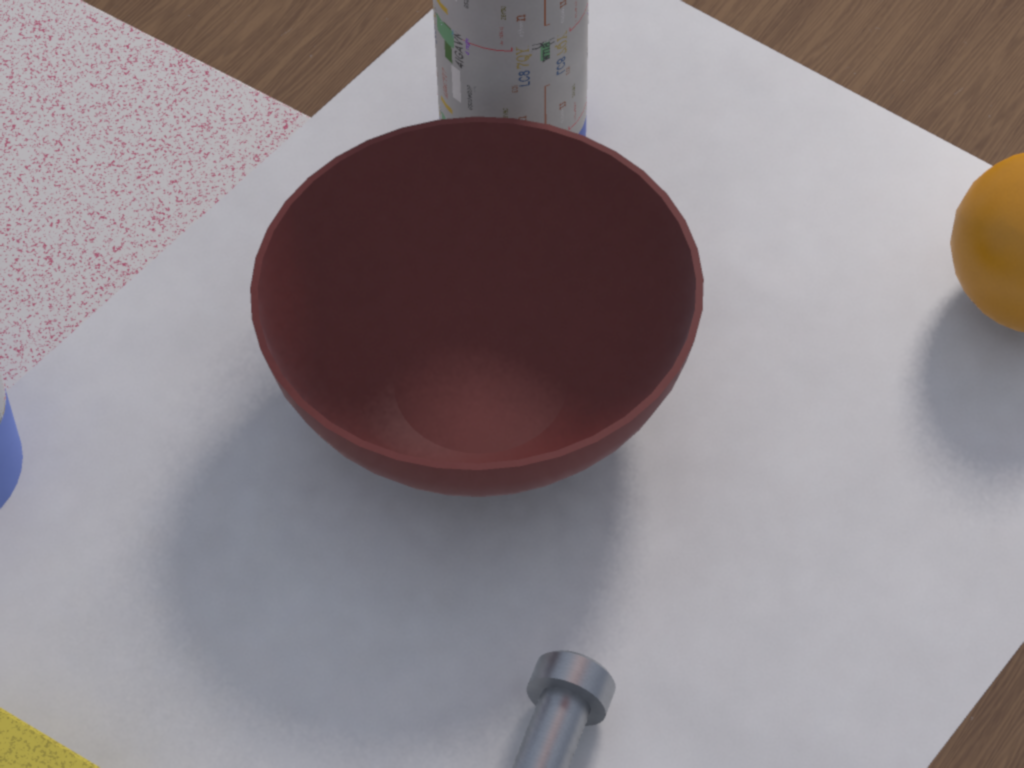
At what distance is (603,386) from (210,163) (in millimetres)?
215

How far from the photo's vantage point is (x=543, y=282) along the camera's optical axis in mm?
1058

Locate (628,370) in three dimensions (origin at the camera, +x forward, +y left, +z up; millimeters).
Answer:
(1023, -47, 5)

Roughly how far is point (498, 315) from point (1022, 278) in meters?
0.215

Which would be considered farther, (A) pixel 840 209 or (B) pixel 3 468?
(A) pixel 840 209

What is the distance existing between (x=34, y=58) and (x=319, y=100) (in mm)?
969

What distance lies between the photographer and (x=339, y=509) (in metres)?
1.005

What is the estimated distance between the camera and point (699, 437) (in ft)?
3.357

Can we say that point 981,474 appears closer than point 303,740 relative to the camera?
No

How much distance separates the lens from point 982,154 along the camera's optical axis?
2.074 meters

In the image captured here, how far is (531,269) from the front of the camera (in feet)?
3.476

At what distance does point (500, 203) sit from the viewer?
3.466 ft

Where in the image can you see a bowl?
(477, 303)

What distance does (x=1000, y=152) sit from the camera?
207.5 centimetres

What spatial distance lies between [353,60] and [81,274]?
43.01 inches

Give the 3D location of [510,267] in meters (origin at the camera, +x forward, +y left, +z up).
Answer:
(1.061, 0.001, 0.049)

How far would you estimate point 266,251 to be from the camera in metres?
0.997
